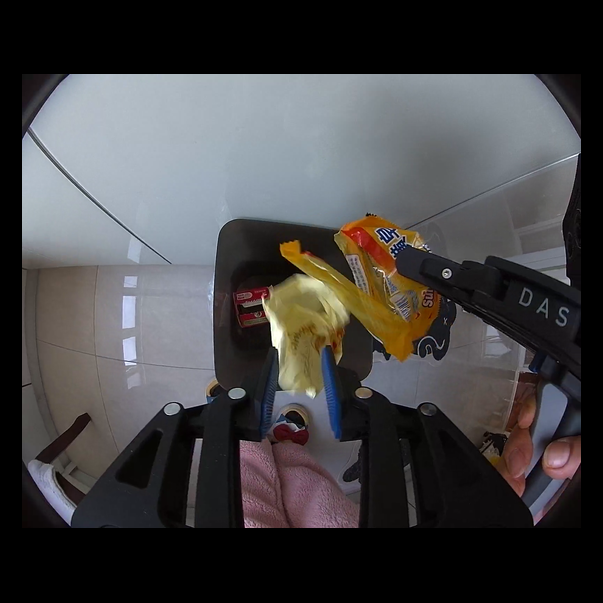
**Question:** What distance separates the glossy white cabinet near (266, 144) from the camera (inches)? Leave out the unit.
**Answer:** 4.6

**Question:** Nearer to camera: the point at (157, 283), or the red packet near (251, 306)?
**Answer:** red packet near (251, 306)

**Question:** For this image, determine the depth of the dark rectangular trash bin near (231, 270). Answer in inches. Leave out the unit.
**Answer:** 9.8

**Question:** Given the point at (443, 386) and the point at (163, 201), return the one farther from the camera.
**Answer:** point at (443, 386)

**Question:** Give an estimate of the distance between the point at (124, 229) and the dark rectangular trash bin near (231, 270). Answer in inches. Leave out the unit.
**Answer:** 7.6

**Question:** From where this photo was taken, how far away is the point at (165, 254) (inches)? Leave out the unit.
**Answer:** 14.9

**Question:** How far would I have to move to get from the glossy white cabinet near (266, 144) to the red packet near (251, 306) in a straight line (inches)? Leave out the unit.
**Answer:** 9.8

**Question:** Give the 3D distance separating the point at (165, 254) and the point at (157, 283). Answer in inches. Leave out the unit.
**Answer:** 7.3

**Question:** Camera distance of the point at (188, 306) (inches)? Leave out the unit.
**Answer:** 21.2

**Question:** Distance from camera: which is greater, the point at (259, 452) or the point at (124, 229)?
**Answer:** point at (259, 452)

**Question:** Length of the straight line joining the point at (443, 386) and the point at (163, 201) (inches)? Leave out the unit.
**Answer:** 45.9

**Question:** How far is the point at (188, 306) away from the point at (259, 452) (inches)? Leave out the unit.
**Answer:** 16.5

